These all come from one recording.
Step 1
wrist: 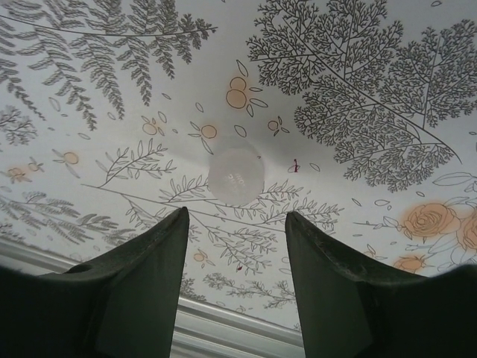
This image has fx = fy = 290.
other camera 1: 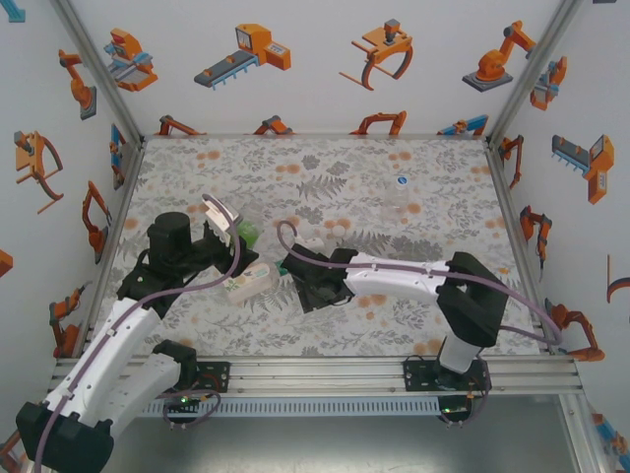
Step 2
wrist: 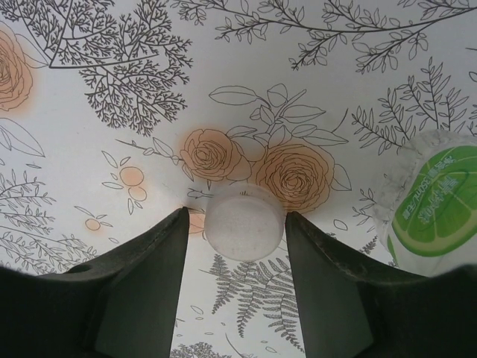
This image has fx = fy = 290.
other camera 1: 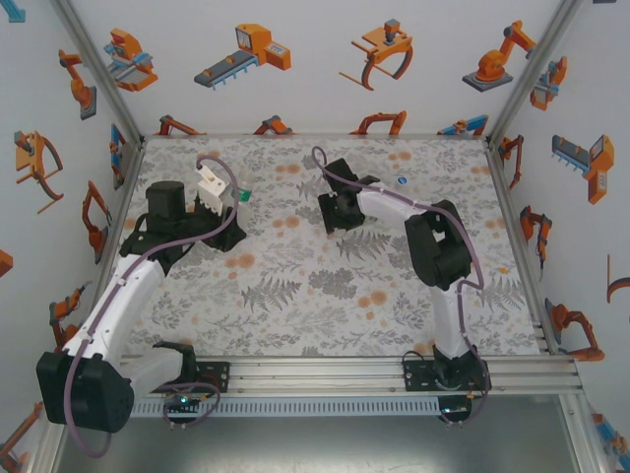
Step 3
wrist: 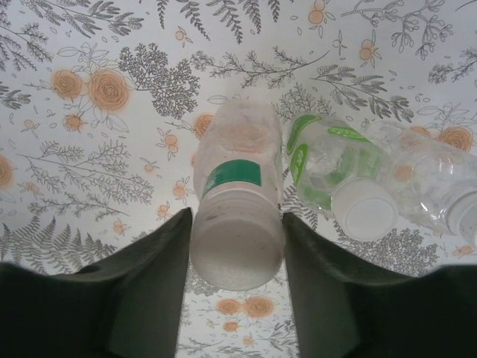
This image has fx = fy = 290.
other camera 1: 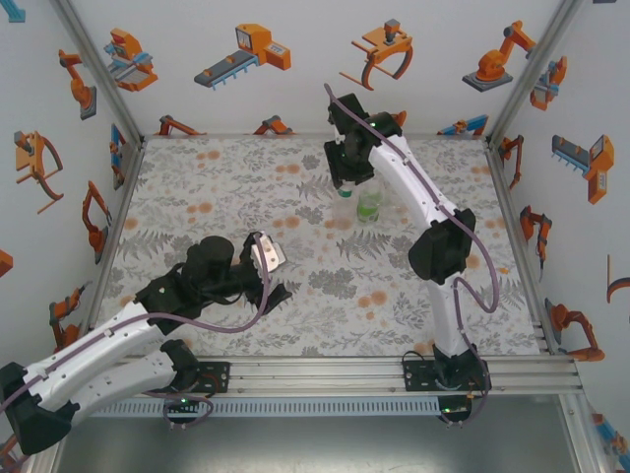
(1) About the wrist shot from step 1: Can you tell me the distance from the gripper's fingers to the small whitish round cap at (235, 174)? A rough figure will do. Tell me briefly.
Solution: 0.03 meters, roughly.
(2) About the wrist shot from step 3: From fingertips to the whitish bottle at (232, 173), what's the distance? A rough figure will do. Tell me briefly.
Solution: approx 0.02 meters
